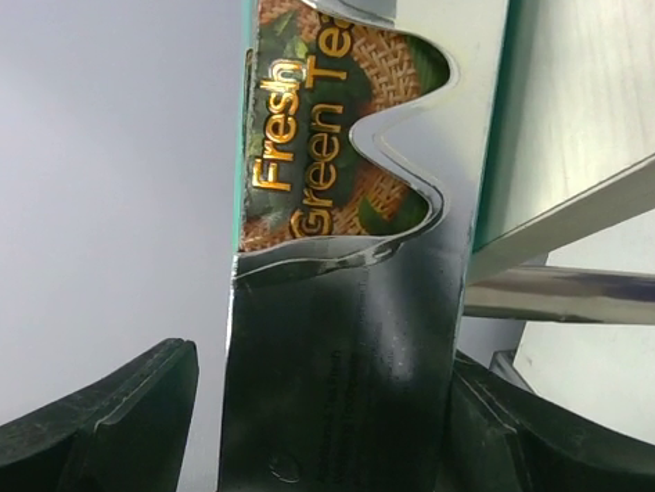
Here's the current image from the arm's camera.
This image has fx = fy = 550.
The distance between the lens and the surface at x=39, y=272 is 0.606 m.
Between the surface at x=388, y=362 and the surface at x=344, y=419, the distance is 0.014 m.
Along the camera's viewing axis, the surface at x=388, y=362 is 0.104 m out.
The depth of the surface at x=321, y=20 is 0.094 m.
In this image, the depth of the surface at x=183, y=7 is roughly 0.527 m.
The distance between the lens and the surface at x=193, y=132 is 0.573 m.
